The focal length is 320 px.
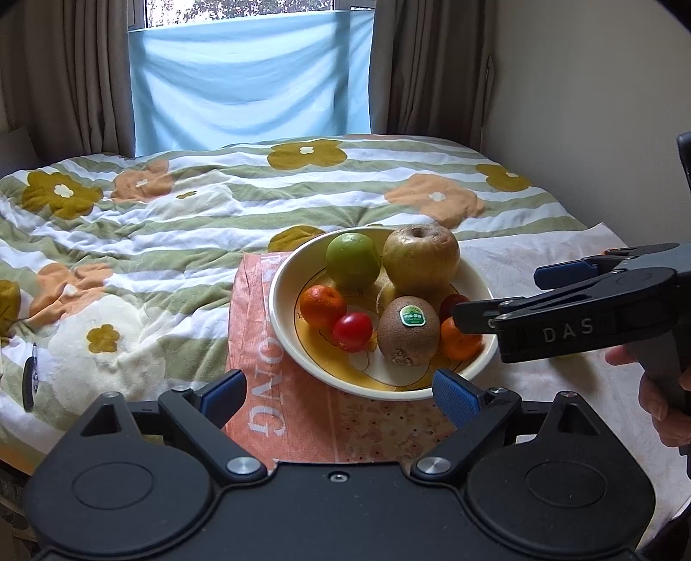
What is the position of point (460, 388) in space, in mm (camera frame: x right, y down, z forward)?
(47, 34, 115)

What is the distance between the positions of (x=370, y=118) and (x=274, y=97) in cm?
46.6

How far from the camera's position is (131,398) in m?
0.414

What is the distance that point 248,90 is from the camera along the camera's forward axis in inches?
46.24

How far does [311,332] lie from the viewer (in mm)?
267

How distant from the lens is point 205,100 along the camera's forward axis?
1148 mm

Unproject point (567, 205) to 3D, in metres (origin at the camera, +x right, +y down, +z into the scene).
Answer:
(0.868, -0.359, 0.953)

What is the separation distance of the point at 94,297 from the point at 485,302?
2.303ft

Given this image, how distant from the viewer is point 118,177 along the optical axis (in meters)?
0.903

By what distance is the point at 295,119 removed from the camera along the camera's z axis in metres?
1.328

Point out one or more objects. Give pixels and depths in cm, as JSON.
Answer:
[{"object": "orange cloth", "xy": [277, 414], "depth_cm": 22.0}]

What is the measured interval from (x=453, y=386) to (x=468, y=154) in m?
1.302

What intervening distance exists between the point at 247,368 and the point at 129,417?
162 millimetres

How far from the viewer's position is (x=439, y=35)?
1002 mm

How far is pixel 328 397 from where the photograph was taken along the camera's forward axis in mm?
232

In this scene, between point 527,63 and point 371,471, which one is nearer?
point 371,471
